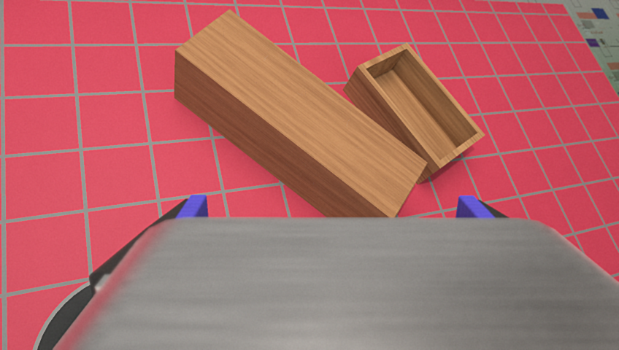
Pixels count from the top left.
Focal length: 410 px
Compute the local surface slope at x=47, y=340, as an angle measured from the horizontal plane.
85 deg

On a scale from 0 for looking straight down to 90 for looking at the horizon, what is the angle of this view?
30 deg

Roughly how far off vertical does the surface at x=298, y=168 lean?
0 deg

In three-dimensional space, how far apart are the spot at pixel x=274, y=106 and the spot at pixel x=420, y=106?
0.19 metres

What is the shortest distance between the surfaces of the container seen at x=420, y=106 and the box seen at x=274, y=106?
0.03 metres

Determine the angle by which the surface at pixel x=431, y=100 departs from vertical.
0 deg

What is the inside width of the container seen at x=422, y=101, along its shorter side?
0.06 metres

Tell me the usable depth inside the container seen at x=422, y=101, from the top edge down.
0.03 metres

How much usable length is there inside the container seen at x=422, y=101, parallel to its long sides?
0.11 metres

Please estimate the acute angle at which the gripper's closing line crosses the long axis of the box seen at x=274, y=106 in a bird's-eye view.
35 deg

